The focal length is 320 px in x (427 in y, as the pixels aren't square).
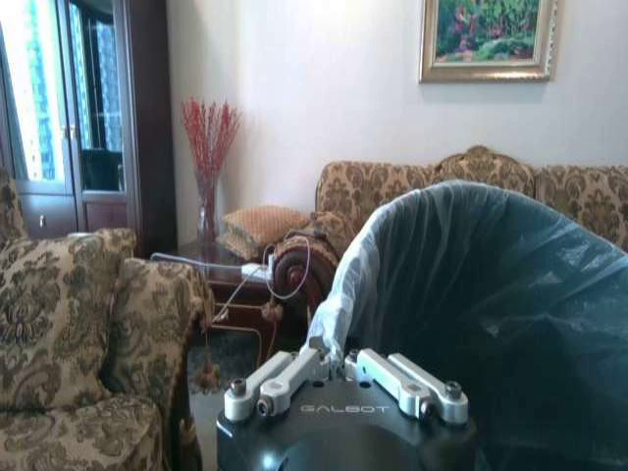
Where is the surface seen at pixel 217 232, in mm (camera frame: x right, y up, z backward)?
(-722, 34, -2292)

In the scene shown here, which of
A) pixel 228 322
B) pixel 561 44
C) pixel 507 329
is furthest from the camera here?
pixel 561 44

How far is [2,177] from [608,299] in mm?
1538

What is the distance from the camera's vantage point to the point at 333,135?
7.428ft

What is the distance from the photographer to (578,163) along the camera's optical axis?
6.742ft

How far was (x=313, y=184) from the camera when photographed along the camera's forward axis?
2315 millimetres

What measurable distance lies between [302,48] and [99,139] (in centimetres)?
145.2

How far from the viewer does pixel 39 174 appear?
2206 mm

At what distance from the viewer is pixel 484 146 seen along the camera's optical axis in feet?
6.850

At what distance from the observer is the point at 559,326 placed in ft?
0.767

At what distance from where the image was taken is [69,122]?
6.820 ft

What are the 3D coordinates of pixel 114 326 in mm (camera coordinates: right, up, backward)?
(-606, -197, -943)

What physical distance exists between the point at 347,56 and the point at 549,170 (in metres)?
1.368

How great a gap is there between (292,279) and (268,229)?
0.497m

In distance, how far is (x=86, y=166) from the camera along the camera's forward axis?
2143 mm

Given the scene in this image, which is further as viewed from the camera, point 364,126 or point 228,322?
point 364,126

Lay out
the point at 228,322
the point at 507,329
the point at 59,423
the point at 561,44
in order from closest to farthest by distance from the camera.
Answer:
the point at 507,329 → the point at 59,423 → the point at 228,322 → the point at 561,44

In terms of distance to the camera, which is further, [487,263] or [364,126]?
[364,126]

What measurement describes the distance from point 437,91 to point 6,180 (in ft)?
7.301

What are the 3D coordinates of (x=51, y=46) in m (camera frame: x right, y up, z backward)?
(-1.715, 0.925, -2.046)

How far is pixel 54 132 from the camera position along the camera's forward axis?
7.009 ft

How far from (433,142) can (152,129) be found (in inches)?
75.95

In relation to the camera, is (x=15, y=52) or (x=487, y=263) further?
(x=15, y=52)
